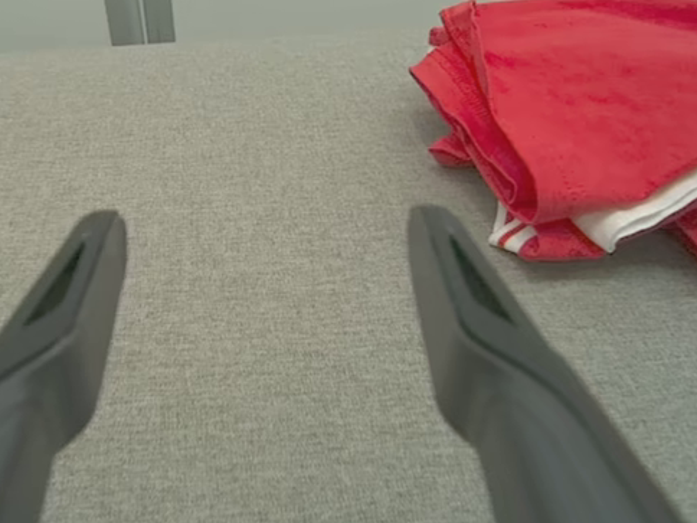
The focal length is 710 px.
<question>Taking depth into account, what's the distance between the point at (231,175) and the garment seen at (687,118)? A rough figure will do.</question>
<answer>approximately 18 cm</answer>
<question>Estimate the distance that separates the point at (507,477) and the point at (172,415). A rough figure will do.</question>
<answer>approximately 17 cm</answer>
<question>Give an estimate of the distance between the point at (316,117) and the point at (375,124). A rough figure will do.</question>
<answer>approximately 3 cm</answer>
